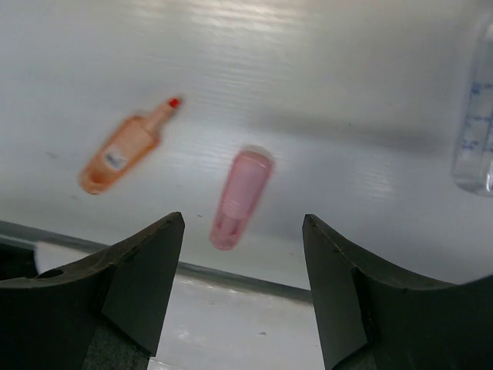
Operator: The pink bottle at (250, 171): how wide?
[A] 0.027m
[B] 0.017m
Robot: A
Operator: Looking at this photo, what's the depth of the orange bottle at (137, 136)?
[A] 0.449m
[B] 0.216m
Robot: B
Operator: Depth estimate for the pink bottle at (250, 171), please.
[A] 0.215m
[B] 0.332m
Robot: A
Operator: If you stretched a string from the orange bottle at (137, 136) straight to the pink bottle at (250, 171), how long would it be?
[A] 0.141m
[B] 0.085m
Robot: B
